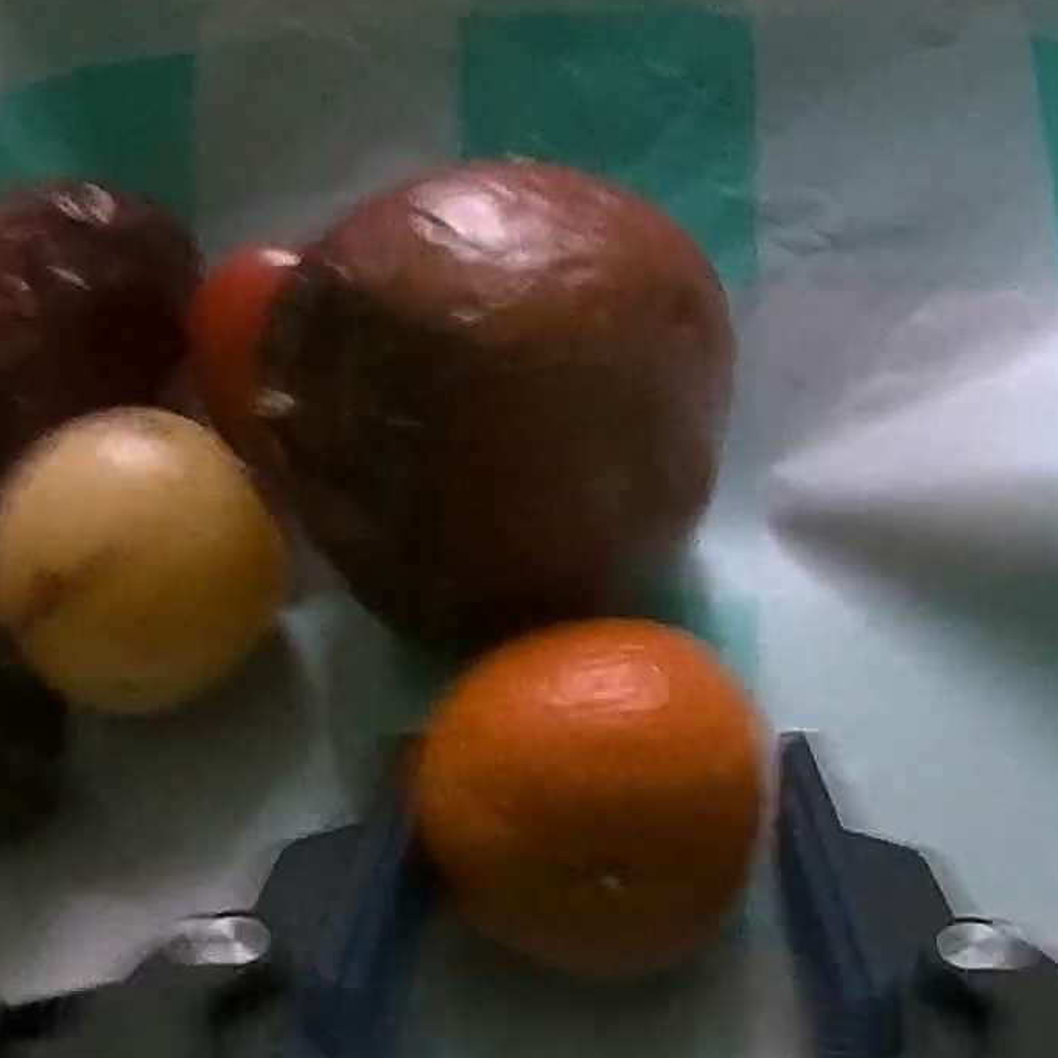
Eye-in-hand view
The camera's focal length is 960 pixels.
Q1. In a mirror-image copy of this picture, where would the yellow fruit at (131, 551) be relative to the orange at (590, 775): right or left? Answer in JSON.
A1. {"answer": "right"}

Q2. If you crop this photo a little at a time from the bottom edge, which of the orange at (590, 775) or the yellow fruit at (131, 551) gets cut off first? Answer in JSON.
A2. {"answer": "the orange"}

